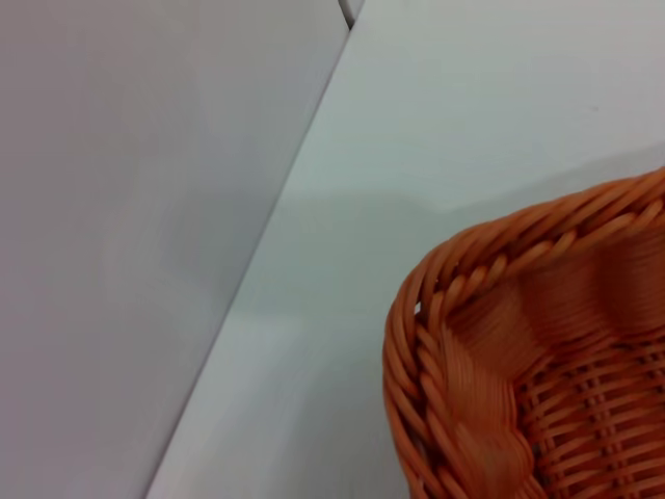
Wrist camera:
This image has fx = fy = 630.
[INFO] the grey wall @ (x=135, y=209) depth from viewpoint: 19.0 cm.
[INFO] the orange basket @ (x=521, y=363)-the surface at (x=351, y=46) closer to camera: The orange basket @ (x=521, y=363).
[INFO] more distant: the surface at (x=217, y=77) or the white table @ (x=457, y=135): The white table @ (x=457, y=135).
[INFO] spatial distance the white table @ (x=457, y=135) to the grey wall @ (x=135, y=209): 13.8 cm.
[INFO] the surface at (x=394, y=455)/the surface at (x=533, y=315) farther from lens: The surface at (x=394, y=455).
